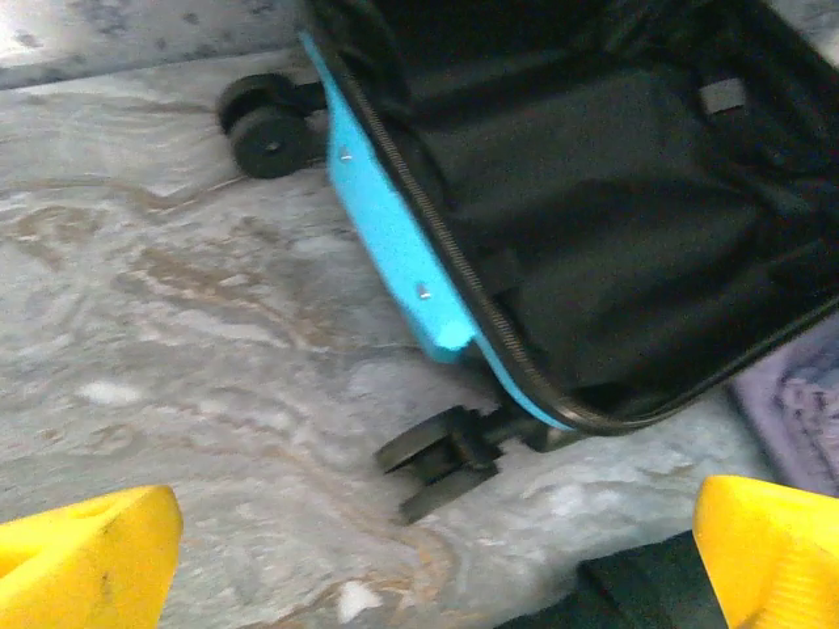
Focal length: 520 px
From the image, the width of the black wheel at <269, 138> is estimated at 52mm.
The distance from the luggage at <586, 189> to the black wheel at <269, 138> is 224mm.
